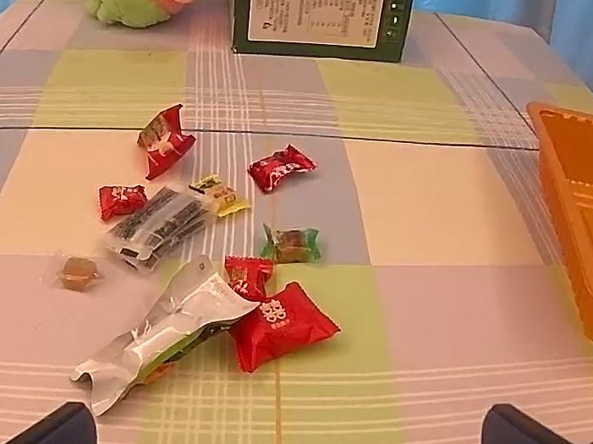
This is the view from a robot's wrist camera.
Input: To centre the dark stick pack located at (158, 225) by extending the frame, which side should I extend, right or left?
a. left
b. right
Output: a
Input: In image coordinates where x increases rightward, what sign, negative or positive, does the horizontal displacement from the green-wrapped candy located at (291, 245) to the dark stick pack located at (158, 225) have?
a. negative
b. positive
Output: a
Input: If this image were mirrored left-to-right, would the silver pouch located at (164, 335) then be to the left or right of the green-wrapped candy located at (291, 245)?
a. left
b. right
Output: b
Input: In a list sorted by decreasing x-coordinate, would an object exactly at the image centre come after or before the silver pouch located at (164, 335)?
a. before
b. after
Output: a
